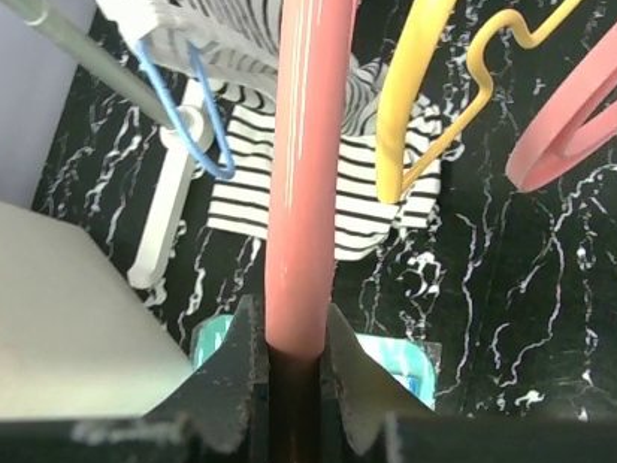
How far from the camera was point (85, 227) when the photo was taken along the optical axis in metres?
0.727

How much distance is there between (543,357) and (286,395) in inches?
17.71

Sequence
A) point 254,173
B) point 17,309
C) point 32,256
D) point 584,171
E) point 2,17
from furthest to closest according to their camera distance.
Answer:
point 2,17
point 254,173
point 32,256
point 584,171
point 17,309

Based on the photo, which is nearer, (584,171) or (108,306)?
(584,171)

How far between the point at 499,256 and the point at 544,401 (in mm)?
130

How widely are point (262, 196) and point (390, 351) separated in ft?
0.693

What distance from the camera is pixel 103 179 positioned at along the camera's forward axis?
0.735 m

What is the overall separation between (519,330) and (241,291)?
11.05 inches

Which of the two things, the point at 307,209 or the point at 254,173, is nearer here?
the point at 307,209

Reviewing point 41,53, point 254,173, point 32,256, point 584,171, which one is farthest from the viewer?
point 41,53

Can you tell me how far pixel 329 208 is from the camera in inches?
3.94

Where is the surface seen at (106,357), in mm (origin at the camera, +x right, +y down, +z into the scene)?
(-178, 111, 511)

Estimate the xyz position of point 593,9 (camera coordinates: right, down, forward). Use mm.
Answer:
(270, -210, 553)

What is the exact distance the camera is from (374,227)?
573 mm

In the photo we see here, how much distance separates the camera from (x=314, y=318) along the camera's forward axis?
10.5 cm

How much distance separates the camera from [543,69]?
0.558 m

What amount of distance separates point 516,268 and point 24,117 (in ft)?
2.091

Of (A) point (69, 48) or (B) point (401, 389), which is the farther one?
(A) point (69, 48)

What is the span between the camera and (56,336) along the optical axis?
0.477 m

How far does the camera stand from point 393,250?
1.877 feet

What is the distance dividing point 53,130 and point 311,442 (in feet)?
2.573

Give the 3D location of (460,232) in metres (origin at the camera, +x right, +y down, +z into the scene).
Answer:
(0.143, 0.001, 0.552)

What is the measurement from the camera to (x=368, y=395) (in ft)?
0.284
